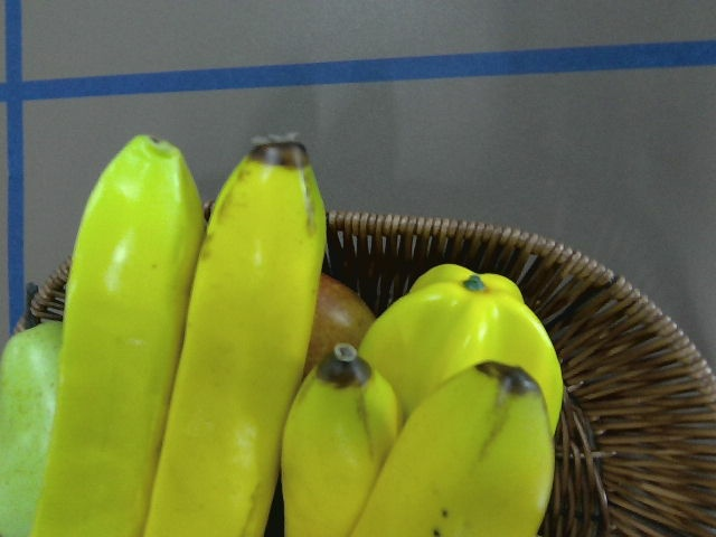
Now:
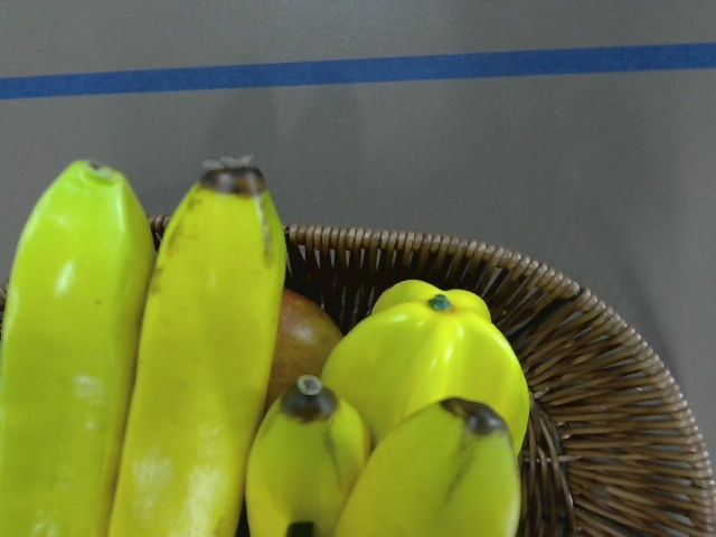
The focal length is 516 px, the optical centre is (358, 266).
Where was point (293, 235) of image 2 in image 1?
[332, 220]
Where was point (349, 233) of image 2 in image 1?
[386, 219]
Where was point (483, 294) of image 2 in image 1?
[518, 282]
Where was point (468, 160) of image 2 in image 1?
[503, 155]
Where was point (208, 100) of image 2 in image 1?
[253, 97]
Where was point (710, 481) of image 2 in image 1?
out of view
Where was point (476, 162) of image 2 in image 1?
[511, 157]
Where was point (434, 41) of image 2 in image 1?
[471, 40]
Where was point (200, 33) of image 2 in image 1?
[248, 35]
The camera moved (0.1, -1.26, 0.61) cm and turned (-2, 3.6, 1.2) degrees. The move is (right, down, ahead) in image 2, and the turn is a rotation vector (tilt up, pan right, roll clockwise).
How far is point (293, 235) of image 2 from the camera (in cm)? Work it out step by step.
In image 1: (332, 220)
Lens distortion: small
With the camera's turn undone = (332, 220) rotated by (2, -3.6, -1.2) degrees = (298, 202)
Shift in y = 202 − 235 = -33 px
Pixels from centre = 202 − 266 = -64 px
Depth = (focal length × move down − pixels from centre × move ahead) ÷ shift = (516 × (-1.26) − (-64) × 0.61) ÷ (-33) = (-650.16 − (-39.04)) ÷ (-33) = -611.12 ÷ (-33) = 18.5 cm
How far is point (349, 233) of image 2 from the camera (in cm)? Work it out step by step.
In image 1: (386, 219)
Lens distortion: small
With the camera's turn undone = (386, 219) rotated by (2, -3.6, -1.2) degrees = (352, 201)
Shift in y = 201 − 233 = -32 px
Pixels from centre = 201 − 266 = -65 px
Depth = (focal length × move down − pixels from centre × move ahead) ÷ shift = (516 × (-1.26) − (-65) × 0.61) ÷ (-32) = (-650.16 − (-39.65)) ÷ (-32) = -610.51 ÷ (-32) = 19.1 cm
